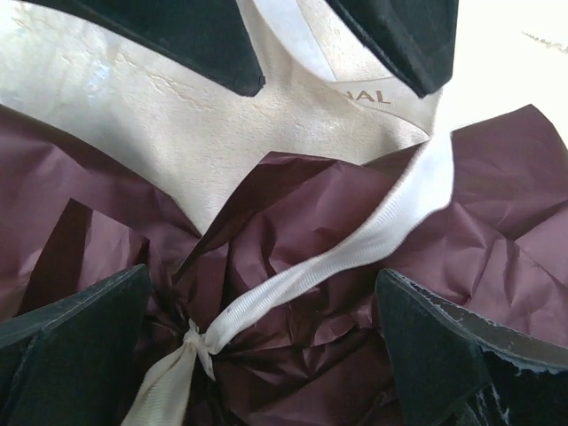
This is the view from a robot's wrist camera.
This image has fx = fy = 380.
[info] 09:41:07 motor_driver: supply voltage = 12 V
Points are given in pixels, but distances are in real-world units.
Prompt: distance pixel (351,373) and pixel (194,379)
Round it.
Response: around 6 cm

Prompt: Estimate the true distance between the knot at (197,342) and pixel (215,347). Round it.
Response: around 1 cm

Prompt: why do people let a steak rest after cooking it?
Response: resting helps the meat hold on to its juices when you cut it.

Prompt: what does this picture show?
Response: a close-up of crinkled dark maroon material with a pale ribbon tied around it, on a whitish surface with black gripper fingers at the edges.

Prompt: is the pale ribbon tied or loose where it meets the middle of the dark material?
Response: tied in a knot

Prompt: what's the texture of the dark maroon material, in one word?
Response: wrinkled

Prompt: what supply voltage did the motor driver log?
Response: the motor driver logged a supply voltage of 12 V.

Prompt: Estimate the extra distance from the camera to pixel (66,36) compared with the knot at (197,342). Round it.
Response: around 7 cm

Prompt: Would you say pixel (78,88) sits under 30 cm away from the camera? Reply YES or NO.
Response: YES

